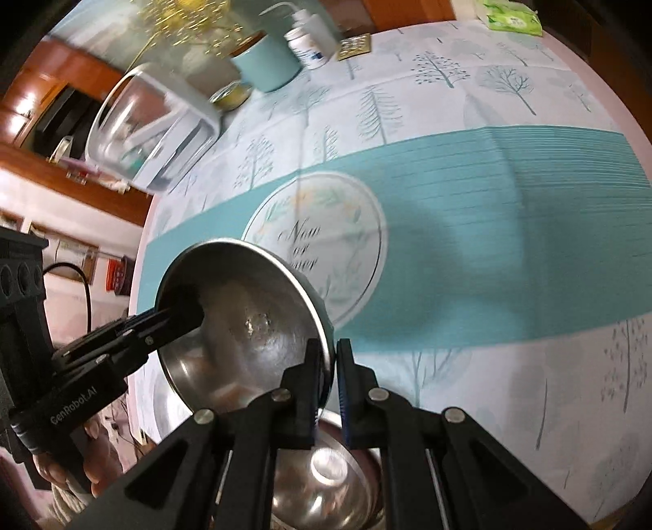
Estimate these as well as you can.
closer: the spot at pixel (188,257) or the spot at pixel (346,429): The spot at pixel (346,429)
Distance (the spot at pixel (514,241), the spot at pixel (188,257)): 247 mm
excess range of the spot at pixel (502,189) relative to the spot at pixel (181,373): 45 mm
